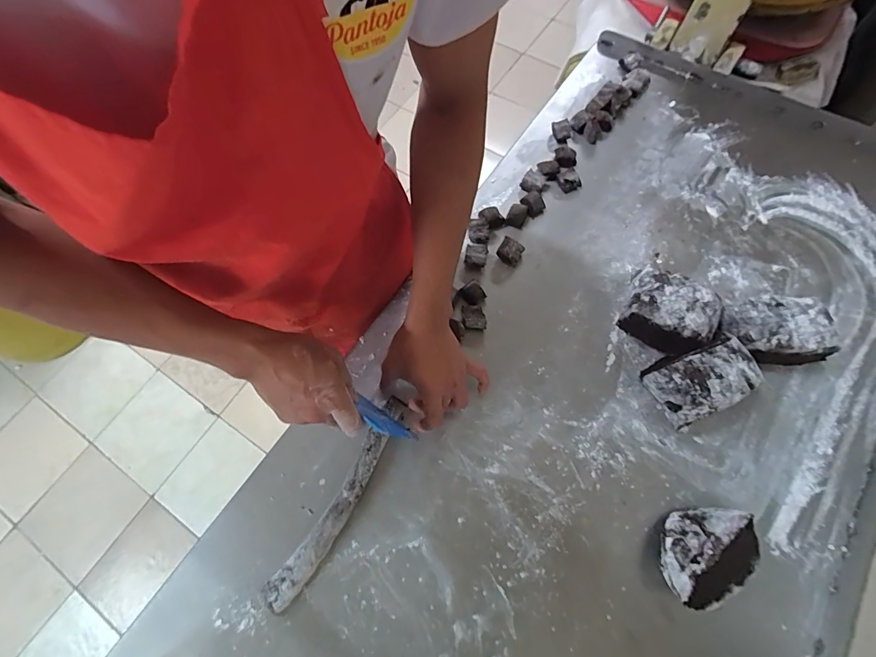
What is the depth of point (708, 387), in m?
0.46
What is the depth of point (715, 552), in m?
0.40
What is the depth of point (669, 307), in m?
0.49
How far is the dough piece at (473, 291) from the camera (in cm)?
56.9
